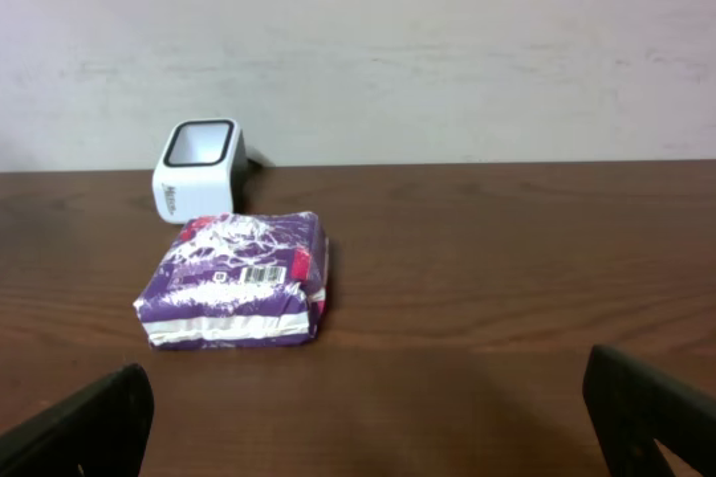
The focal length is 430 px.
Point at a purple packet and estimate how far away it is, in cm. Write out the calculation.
Position in the image: (232, 296)
Edges: (149, 284), (326, 278)
Apparent size = √((326 - 149)² + (284 - 278)²) = 177 px
Actual size ≈ 13.0 cm
Depth = focal length × actual size / apparent size = 430 × 13.0 / 177 = 31.6 cm
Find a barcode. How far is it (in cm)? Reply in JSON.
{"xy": [256, 276], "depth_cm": 30.9}
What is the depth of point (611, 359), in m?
0.085
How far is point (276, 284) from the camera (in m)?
0.303
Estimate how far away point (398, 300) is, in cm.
36.7
